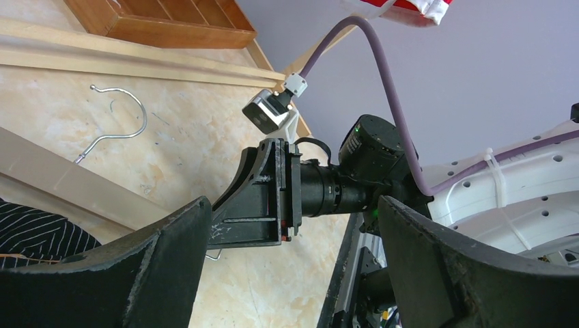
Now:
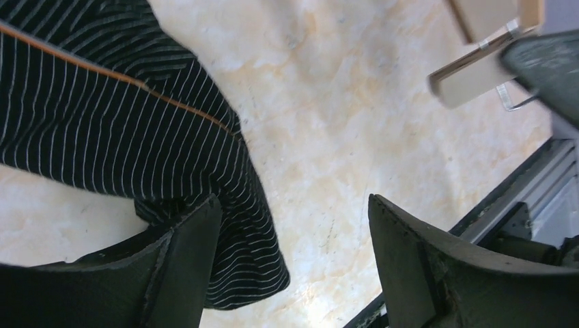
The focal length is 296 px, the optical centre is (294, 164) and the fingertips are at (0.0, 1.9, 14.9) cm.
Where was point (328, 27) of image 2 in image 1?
[170, 171]
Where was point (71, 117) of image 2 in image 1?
out of view
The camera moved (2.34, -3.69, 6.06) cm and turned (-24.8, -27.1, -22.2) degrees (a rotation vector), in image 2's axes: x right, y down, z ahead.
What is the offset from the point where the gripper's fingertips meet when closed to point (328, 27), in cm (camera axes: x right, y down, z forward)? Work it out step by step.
In image 1: (170, 171)
Lens distortion: small
Corrected for the turn = (170, 171) rotated by (24.8, 27.1, 22.2) degrees = (343, 18)
Disparity in x = 343 - 328 = 15 px
Pixels from centre = 343 - 294 = 49 px
Depth = (focal length · move right - pixels from centre · move ahead) / disparity = (296 · 2.34 - 49 · 6.06) / 15 = (692.64 - 296.94) / 15 = 395.7 / 15 = 26.4 cm
Right of the camera = (x - centre x) · depth / focal length = (328 - 294) · 26.4 / 296 = 3.0 cm
Down from the camera = (y - centre y) · depth / focal length = (27 - 164) · 26.4 / 296 = -12.2 cm
Offset = (right, down, depth) - fingertips = (3.0, -12.2, 26.4) - (0.0, 1.9, 14.9) = (3.0, -14.1, 11.5) cm
If I closed now, would that point be between the fingertips? no
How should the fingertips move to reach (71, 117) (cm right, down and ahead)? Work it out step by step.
In image 1: out of view, so can't triangulate
Depth ≈ 15.0 cm
Right of the camera ≈ -11.5 cm
Down from the camera ≈ -2.4 cm
Offset = (right, down, depth) - fingertips = (-11.5, -2.4, 15.0) - (0.0, 1.9, 14.9) = (-11.5, -4.3, 0.1) cm
If I closed now, would that point be between the fingertips? no
